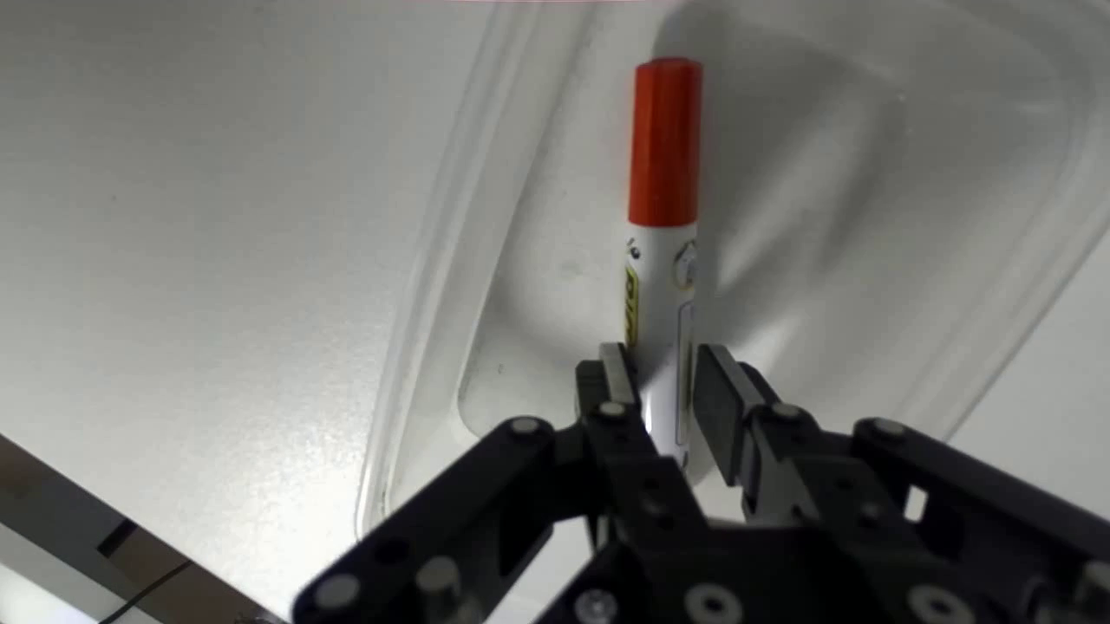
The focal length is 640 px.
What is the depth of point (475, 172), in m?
0.169
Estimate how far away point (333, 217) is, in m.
0.176
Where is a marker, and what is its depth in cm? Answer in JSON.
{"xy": [661, 250], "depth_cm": 15.3}
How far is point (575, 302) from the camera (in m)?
0.183
